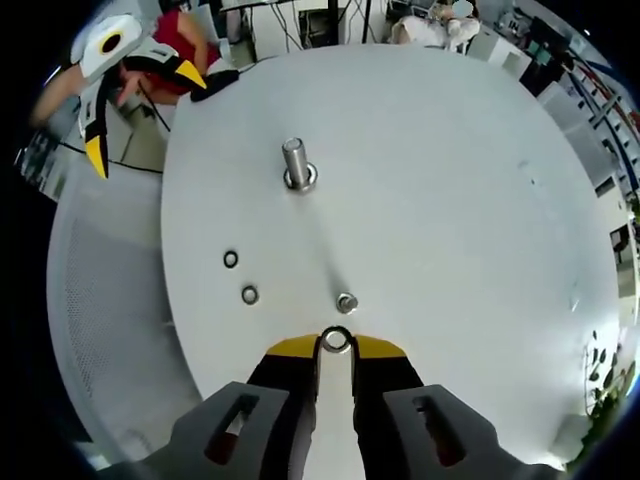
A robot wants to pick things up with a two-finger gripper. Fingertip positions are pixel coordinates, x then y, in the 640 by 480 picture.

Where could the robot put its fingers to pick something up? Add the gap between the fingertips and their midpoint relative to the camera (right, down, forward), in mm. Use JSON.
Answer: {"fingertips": [[276, 167], [318, 163]], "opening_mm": 42, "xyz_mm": [-30, -78, 196]}

